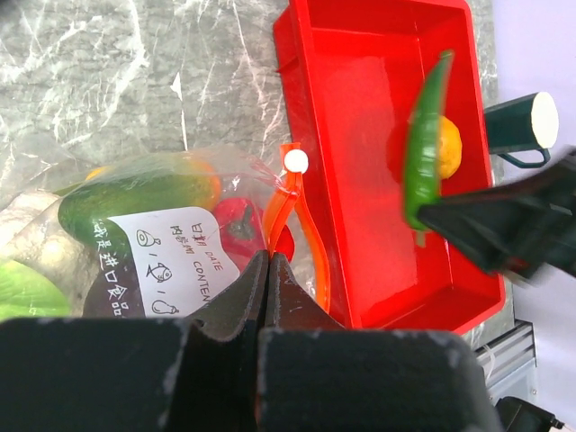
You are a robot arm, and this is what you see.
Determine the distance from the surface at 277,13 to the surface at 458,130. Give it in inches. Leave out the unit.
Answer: 11.5
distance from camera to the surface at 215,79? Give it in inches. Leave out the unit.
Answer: 14.5
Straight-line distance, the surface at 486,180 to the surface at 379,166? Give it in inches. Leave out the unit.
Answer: 6.1
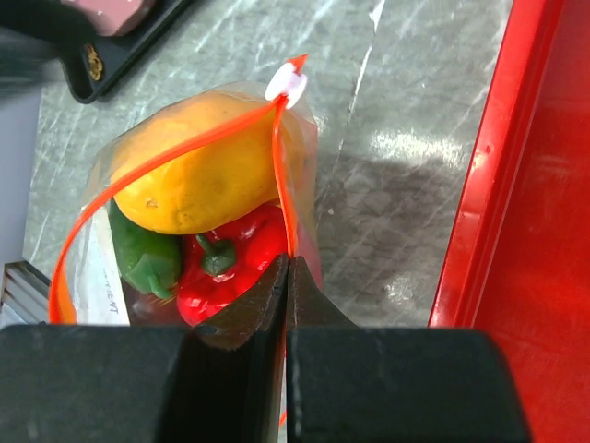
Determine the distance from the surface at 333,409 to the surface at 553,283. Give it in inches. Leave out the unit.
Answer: 10.1
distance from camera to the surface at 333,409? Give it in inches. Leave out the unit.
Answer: 1.2
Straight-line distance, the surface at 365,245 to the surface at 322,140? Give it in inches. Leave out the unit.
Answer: 3.8
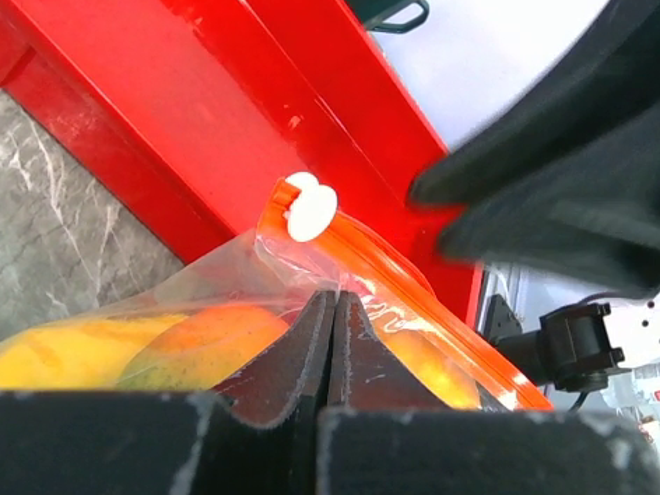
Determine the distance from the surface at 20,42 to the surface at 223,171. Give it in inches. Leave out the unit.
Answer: 6.6
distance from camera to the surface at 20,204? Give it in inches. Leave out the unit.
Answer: 11.9
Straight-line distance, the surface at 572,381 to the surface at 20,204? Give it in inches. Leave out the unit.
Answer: 20.2
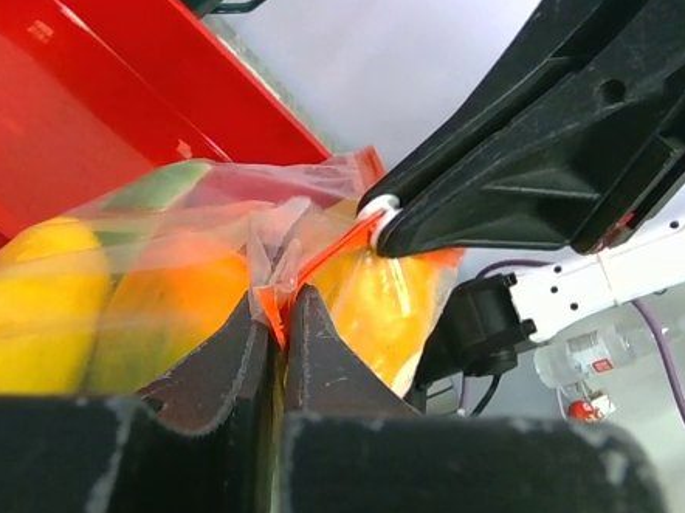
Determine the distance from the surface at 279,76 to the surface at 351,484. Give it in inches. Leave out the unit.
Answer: 31.4
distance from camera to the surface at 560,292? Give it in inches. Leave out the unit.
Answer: 21.7
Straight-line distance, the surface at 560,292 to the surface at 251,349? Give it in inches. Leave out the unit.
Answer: 19.6
